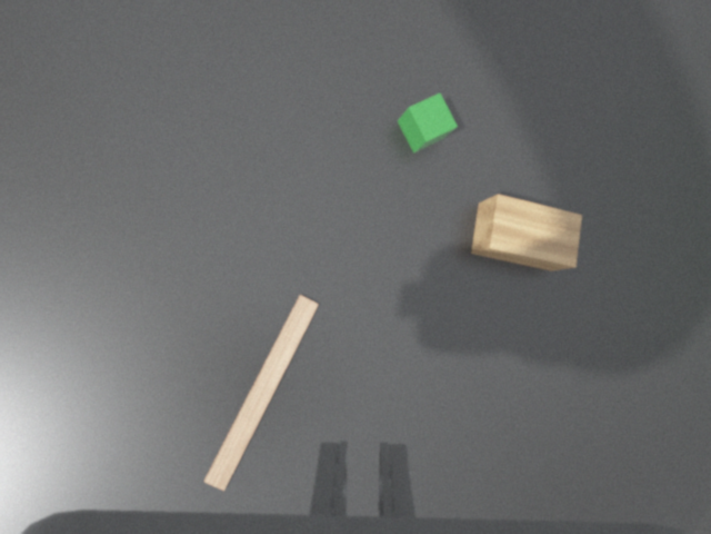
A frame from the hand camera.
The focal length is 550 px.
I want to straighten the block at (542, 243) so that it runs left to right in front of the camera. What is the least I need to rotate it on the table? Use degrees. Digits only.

10

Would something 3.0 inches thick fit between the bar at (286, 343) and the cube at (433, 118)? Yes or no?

Yes

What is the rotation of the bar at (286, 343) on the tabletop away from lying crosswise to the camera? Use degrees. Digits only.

63

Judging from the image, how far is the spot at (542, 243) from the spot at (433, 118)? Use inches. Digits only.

3.8

